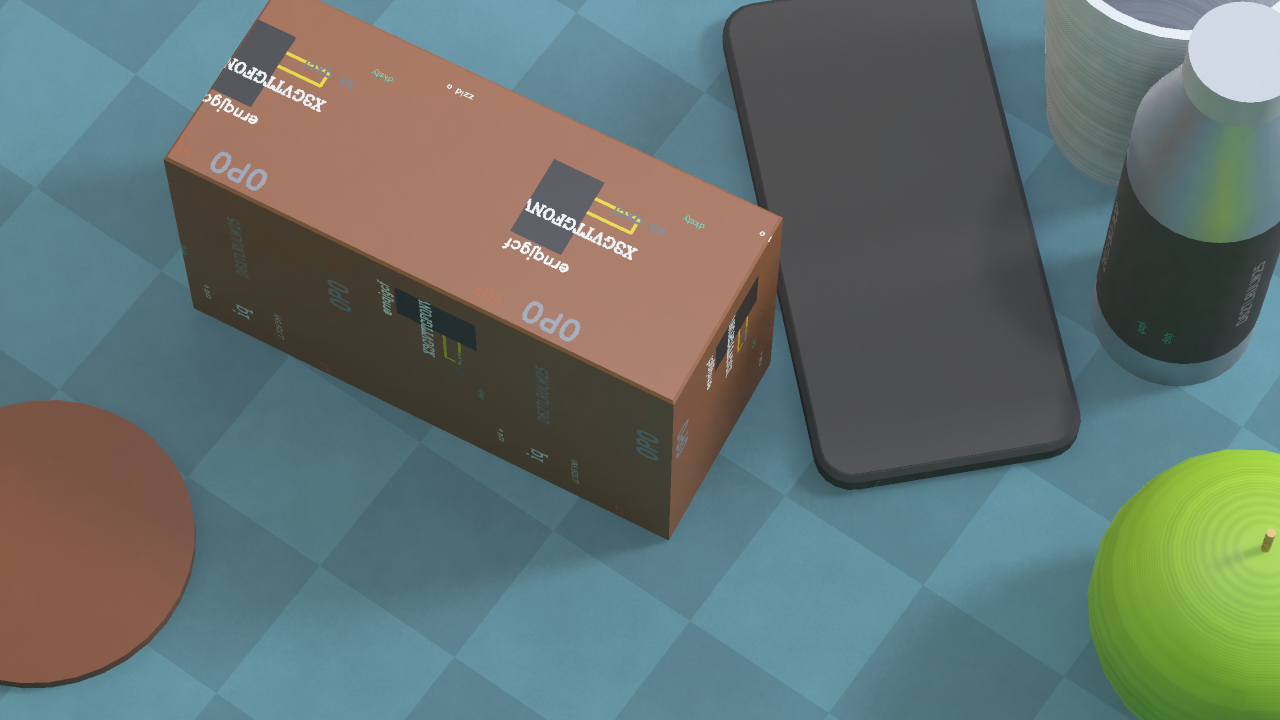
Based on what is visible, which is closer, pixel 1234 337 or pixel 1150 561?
pixel 1150 561

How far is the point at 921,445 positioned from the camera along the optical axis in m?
1.151

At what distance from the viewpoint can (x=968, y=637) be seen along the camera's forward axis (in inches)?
44.65

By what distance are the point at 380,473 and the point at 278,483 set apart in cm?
2.9

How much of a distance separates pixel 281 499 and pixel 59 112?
14.4 cm

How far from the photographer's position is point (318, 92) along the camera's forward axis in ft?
3.621

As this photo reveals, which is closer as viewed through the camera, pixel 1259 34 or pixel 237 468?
pixel 1259 34

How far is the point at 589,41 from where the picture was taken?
1.217m

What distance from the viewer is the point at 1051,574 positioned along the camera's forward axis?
3.749ft

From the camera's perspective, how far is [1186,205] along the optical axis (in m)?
1.075

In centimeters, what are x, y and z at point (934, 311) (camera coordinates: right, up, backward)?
(8.5, 1.4, -116.9)

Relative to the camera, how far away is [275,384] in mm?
1167

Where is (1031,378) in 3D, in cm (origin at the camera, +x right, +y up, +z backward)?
(11.2, -0.5, -116.0)

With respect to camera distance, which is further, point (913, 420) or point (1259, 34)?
point (913, 420)

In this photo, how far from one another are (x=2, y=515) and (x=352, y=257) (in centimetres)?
13.7

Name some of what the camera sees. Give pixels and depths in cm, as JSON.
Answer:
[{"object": "box", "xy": [476, 259], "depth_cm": 108.2}, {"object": "phone", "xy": [899, 239], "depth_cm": 118.0}]

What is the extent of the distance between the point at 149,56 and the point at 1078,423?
0.981ft

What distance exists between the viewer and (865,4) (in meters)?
1.214
